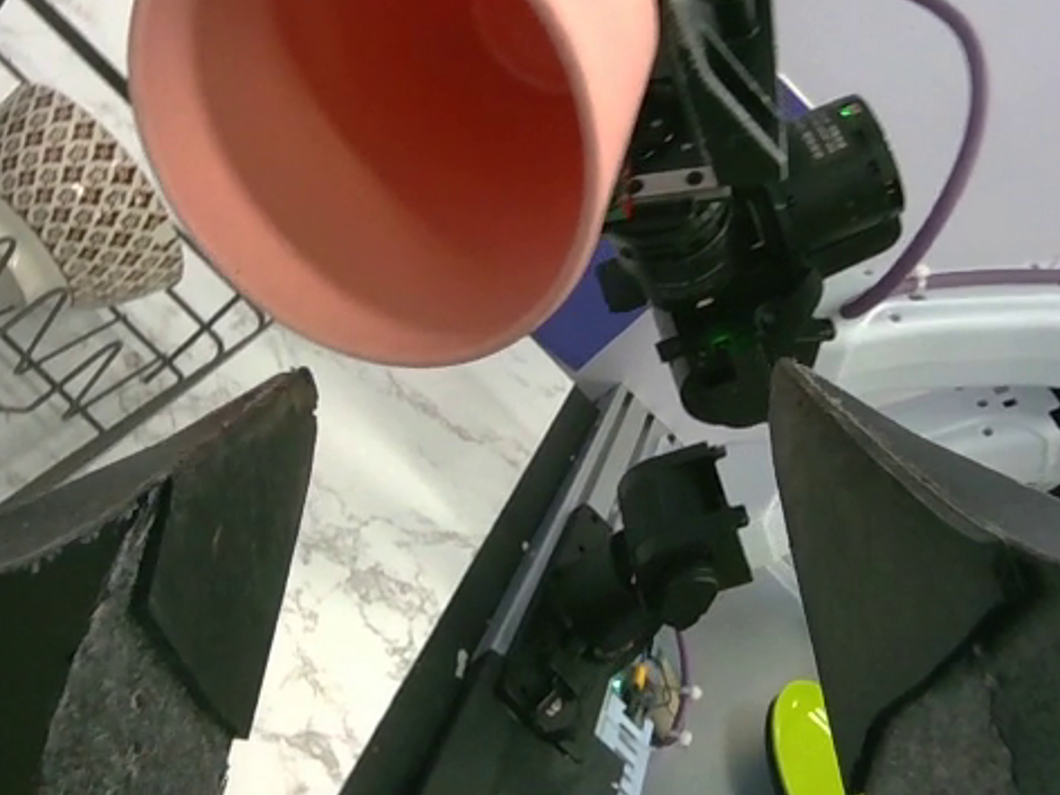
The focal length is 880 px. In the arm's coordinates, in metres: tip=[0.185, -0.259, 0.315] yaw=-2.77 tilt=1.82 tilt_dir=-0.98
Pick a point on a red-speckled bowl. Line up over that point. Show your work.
Red-speckled bowl: pixel (55, 187)
Spot straight below the gripper: below the picture
Offset right in the picture ~ -0.116 m
Offset up in the picture ~ 0.223 m
Picture right, in the arm's axes = (cos(yaw), sin(yaw)) = (cos(-2.77), sin(-2.77)) = (-0.932, -0.363)
Picture up, in the arm's axes = (-sin(yaw), cos(yaw)) = (0.363, -0.932)
Move = offset right * picture right + offset up * picture up = -0.116 * (-0.932, -0.363) + 0.223 * (0.363, -0.932) = (0.189, -0.166) m
Target = tip + move = (0.185, -0.259) + (0.189, -0.166) = (0.374, -0.425) m
Length of the move = sqrt(0.189**2 + (-0.166)**2) = 0.252 m
Lined up before moving (within 0.02 m)? 0.252 >= 0.02, so no
